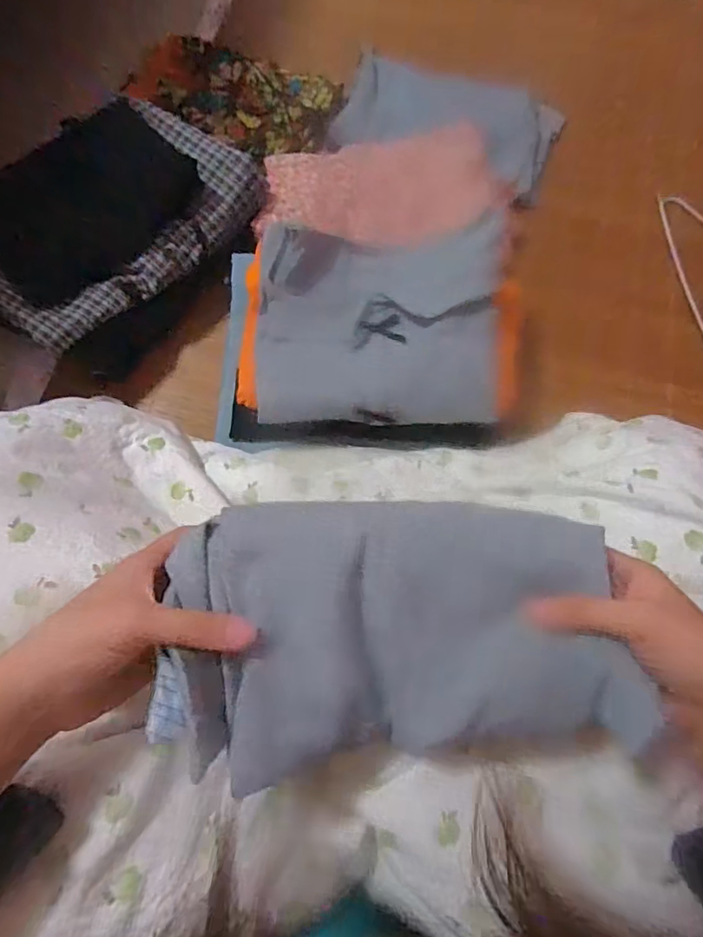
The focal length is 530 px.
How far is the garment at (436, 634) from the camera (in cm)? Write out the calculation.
Opposite edges: (145, 732), (649, 676)
True span ~ 28.8 cm
Apparent span = sqrt((649 - 145)**2 + (732 - 676)**2) = 507 px
Distance = focal length * true span / apparent span = 530 * 28.8 / 507 = 30.1 cm
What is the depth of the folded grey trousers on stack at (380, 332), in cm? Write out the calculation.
Opposite edges: (257, 319), (497, 319)
True span ~ 24.0 cm
Apparent span = 497 - 257 = 240 px
Distance = focal length * true span / apparent span = 530 * 24.0 / 240 = 53.0 cm
